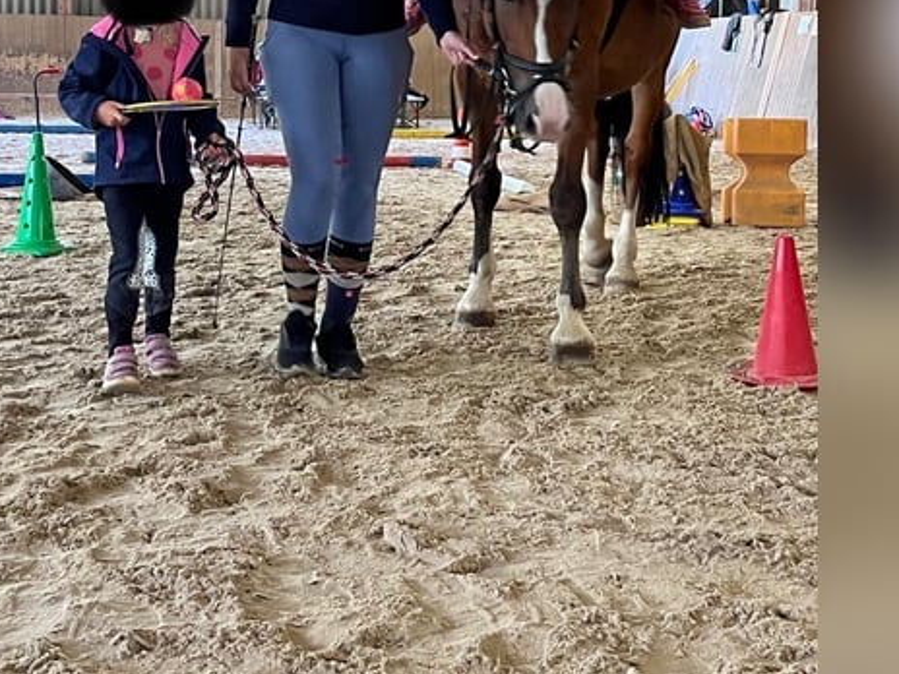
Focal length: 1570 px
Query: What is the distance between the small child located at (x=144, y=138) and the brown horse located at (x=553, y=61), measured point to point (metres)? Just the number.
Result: 0.99
